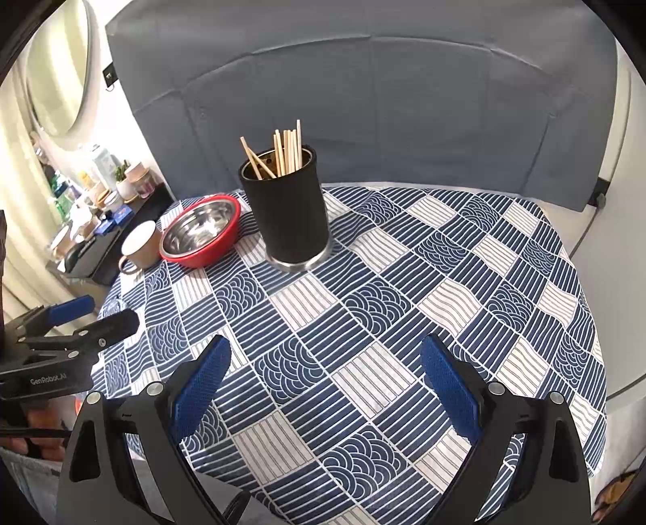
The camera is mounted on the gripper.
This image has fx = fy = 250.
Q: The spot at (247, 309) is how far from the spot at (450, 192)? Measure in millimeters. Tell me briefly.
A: The distance from the spot at (450, 192) to the spot at (247, 309) is 456 mm.
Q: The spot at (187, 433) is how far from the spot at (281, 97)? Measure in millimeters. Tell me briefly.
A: The distance from the spot at (281, 97) to the spot at (187, 433) is 499 mm.
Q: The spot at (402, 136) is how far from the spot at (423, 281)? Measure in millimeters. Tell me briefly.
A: The distance from the spot at (423, 281) to the spot at (402, 136) is 278 mm.
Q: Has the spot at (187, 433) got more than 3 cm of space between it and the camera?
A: Yes
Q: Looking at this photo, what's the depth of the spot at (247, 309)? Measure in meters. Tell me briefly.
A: The z-distance from the camera to the spot at (247, 309) is 0.360 m.
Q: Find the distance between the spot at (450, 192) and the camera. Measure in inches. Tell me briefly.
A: The distance from the camera to the spot at (450, 192) is 18.1 in.
